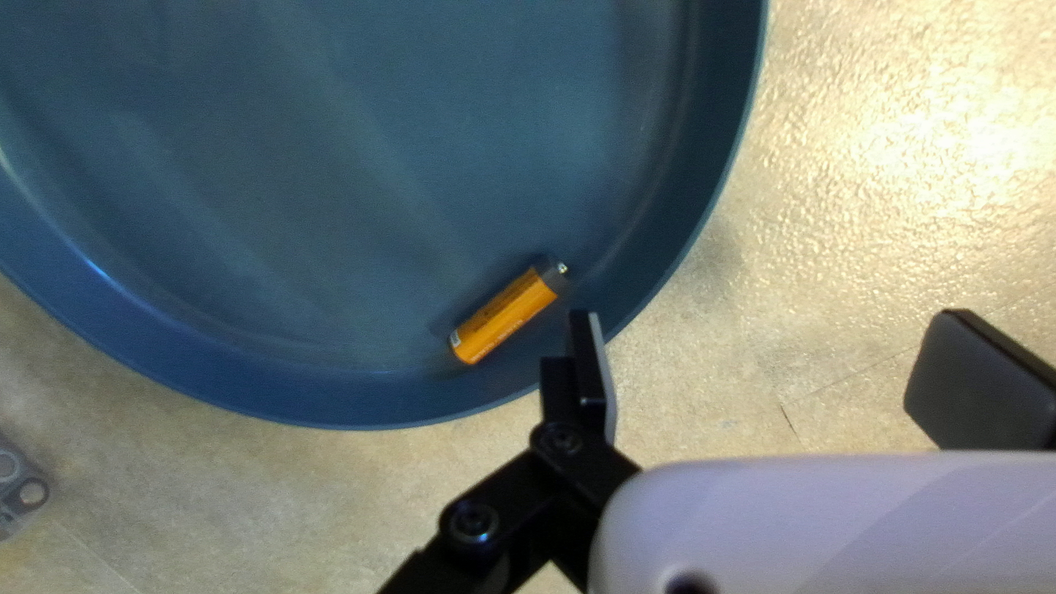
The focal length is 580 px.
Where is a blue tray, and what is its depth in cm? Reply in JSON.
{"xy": [298, 165], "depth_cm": 19.1}
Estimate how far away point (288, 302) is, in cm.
21.0
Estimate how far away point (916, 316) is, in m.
0.207
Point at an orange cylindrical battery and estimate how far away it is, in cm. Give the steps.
Location: (537, 287)
Edges: (456, 355), (564, 265)
Size in pixels = sqrt((564 - 456)^2 + (355 - 265)^2) = 141 px
Actual size: about 4.9 cm
Distance = focal length * actual size / size in pixels = 580 * 4.9 / 141 = 20.2 cm
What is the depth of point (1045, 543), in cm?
6.8
